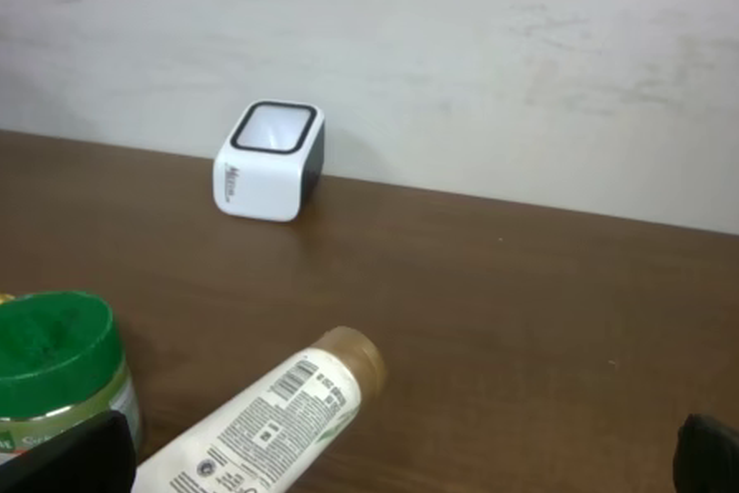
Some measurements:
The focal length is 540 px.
1. Figure out the distance from the fingertips to the tube seen at (210, 485).
A) 7.0 inches
B) 13.8 inches
C) 9.9 inches
A
